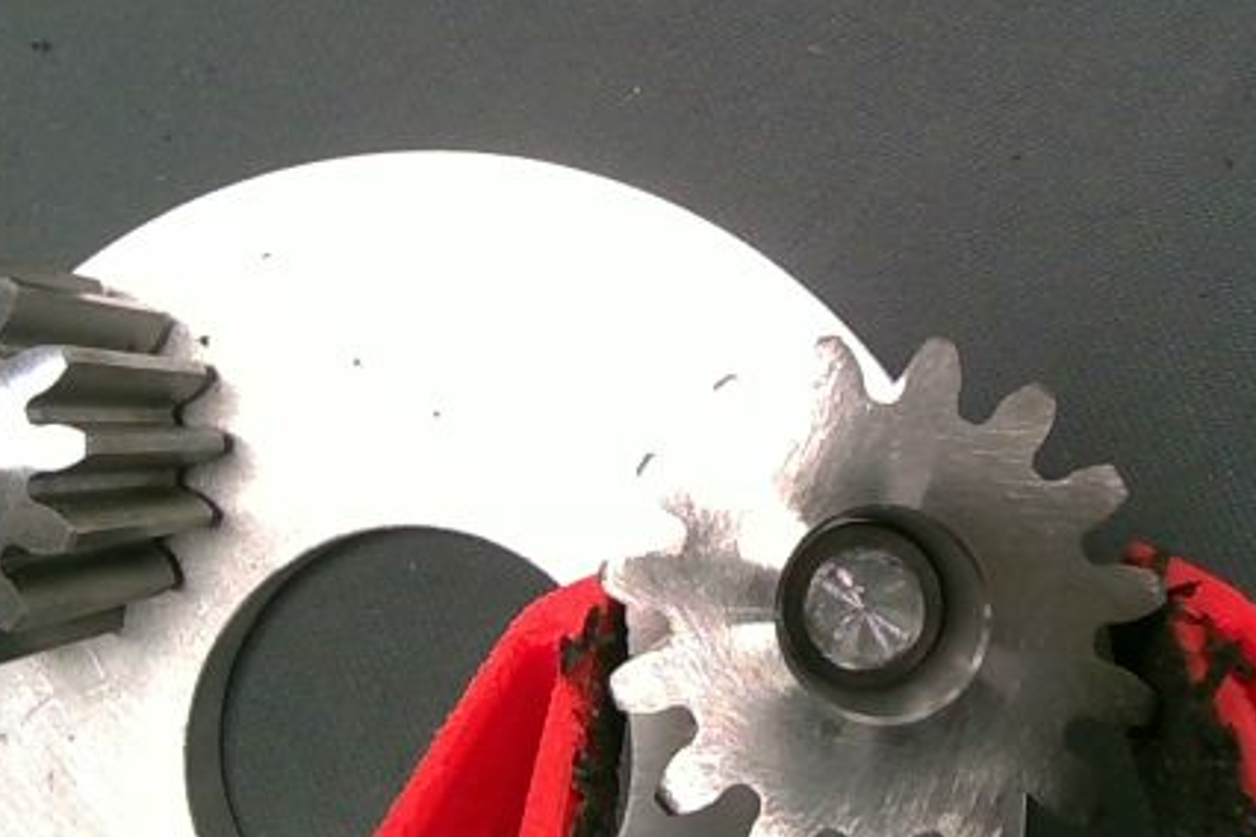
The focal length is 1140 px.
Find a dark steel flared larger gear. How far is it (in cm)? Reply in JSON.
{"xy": [883, 646], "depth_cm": 8.1}
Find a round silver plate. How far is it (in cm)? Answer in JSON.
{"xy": [423, 322], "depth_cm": 13.0}
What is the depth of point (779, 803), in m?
0.079
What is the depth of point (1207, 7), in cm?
13.9
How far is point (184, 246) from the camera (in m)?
0.132
